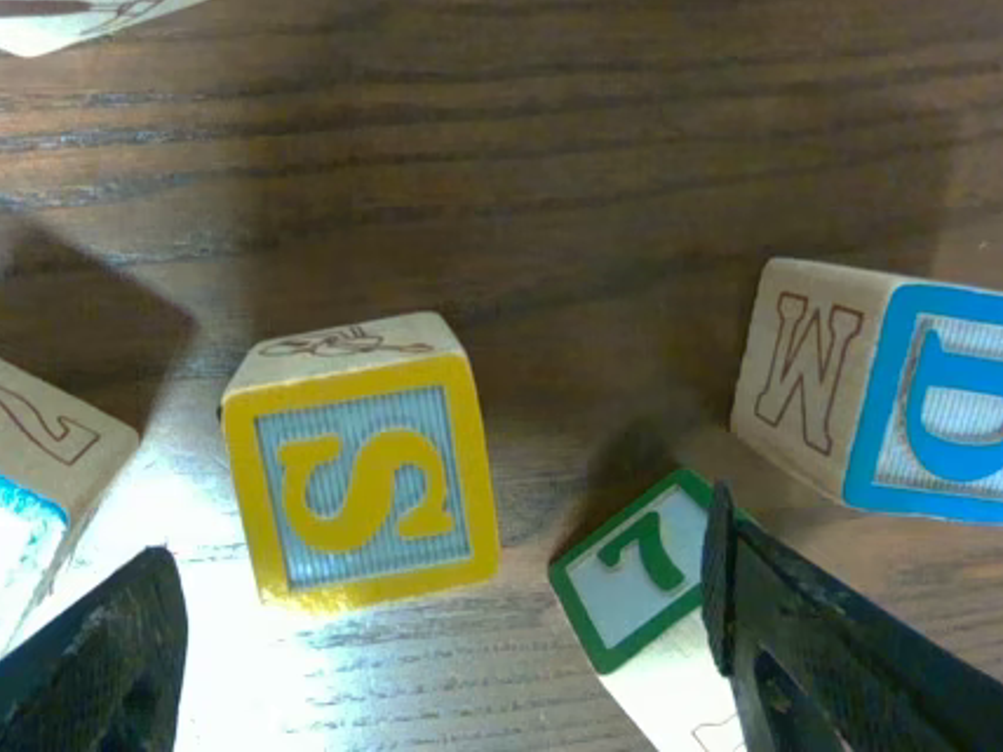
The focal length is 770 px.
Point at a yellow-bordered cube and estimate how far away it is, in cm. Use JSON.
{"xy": [351, 400], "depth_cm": 8.8}
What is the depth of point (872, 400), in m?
0.095
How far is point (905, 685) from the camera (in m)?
0.060
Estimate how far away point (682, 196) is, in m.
0.119
